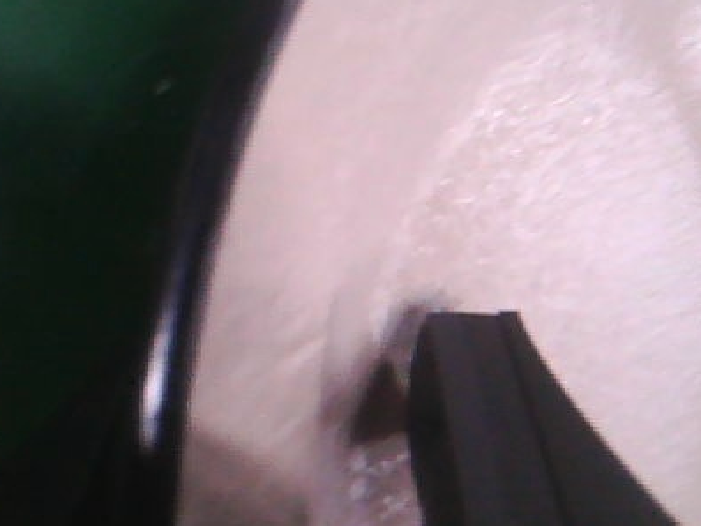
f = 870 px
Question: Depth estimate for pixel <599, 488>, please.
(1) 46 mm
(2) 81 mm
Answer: (2) 81 mm

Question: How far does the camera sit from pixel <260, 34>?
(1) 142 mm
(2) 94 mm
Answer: (2) 94 mm

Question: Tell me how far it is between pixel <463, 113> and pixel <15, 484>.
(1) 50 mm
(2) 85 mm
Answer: (2) 85 mm

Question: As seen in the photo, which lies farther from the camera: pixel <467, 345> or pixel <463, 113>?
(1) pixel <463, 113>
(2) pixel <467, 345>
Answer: (1) pixel <463, 113>

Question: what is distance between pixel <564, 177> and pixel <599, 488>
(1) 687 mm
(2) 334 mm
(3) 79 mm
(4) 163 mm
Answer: (3) 79 mm

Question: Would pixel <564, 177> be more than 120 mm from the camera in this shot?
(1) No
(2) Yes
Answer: (2) Yes

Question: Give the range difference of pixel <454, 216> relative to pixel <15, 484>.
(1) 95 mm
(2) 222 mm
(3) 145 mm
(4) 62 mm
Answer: (4) 62 mm

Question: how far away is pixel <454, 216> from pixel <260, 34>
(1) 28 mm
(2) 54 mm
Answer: (2) 54 mm

